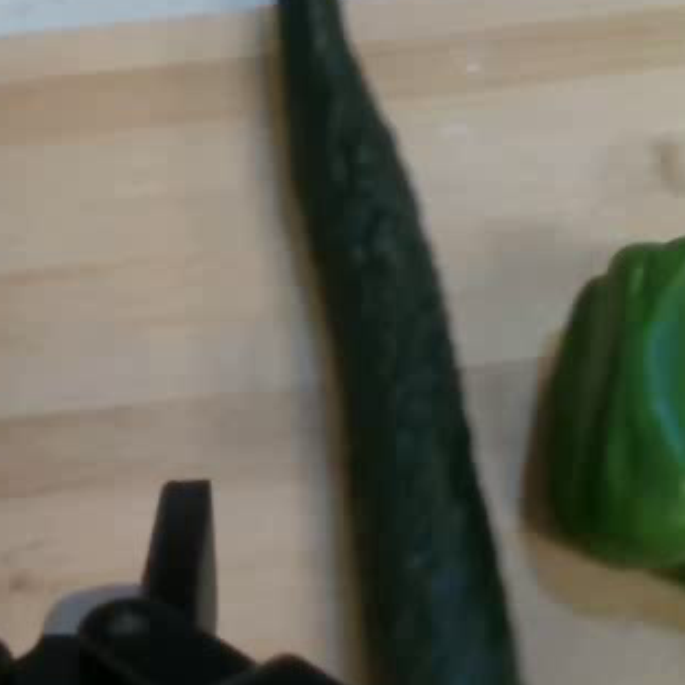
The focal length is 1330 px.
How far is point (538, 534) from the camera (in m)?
0.369
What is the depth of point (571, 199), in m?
0.417
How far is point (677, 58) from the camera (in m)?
0.441
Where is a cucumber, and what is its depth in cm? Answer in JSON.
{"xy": [439, 637], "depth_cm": 31.8}
